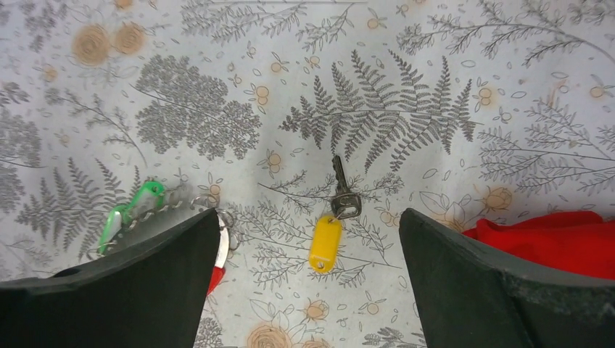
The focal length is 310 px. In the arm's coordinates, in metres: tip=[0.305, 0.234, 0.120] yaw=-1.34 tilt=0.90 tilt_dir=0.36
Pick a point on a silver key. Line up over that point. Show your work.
Silver key: pixel (347, 199)
Going straight down, the gripper lands at: (332, 201)
Error right in the image ~ 0.012 m
Error up in the image ~ 0.002 m
Image right, in the arm's axes = (cos(yaw), sin(yaw)) = (cos(-1.34), sin(-1.34)) = (0.229, -0.973)
Image up, in the arm's axes = (-sin(yaw), cos(yaw)) = (0.973, 0.229)
Move = error right * image right + error up * image up = 0.012 * (0.229, -0.973) + 0.002 * (0.973, 0.229) = (0.005, -0.011) m
Target = tip + move = (0.305, 0.234) + (0.005, -0.011) = (0.310, 0.223) m
Distance to move = sqrt(0.005**2 + (-0.011)**2) = 0.012 m
Lined up before the move (within 0.02 m)? 0.012 < 0.02, so yes
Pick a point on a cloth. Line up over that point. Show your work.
Cloth: pixel (564, 241)
Going straight down, the gripper lands at: (332, 201)
Error right in the image ~ 0.148 m
Error up in the image ~ -0.020 m
Image right, in the arm's axes = (cos(yaw), sin(yaw)) = (cos(-1.34), sin(-1.34)) = (0.229, -0.973)
Image up, in the arm's axes = (-sin(yaw), cos(yaw)) = (0.973, 0.229)
Move = error right * image right + error up * image up = 0.148 * (0.229, -0.973) + (-0.020) * (0.973, 0.229) = (0.014, -0.149) m
Target = tip + move = (0.305, 0.234) + (0.014, -0.149) = (0.319, 0.085) m
Distance to move = sqrt(0.014**2 + (-0.149)**2) = 0.150 m
Lined up before the move (within 0.02 m)? 0.150 >= 0.02, so no
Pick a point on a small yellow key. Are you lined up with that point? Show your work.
Small yellow key: pixel (327, 231)
Going straight down, the gripper lands at: (332, 201)
Error right in the image ~ -0.005 m
Error up in the image ~ -0.024 m
Image right, in the arm's axes = (cos(yaw), sin(yaw)) = (cos(-1.34), sin(-1.34)) = (0.229, -0.973)
Image up, in the arm's axes = (-sin(yaw), cos(yaw)) = (0.973, 0.229)
Move = error right * image right + error up * image up = -0.005 * (0.229, -0.973) + (-0.024) * (0.973, 0.229) = (-0.024, -0.001) m
Target = tip + move = (0.305, 0.234) + (-0.024, -0.001) = (0.281, 0.233) m
Distance to move = sqrt((-0.024)**2 + (-0.001)**2) = 0.024 m
Lined up (within 0.02 m)? 0.024 >= 0.02, so no
